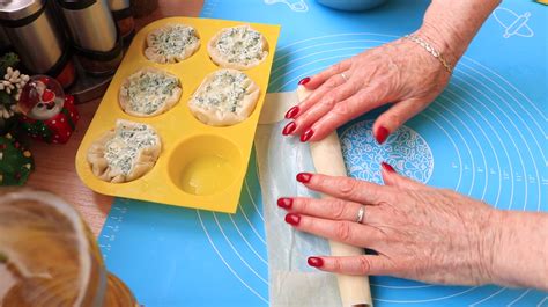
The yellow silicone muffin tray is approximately 15.8 cm in width.
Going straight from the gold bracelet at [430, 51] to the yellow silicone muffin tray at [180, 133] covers 28.2 cm.
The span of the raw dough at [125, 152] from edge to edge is 7.2 cm.
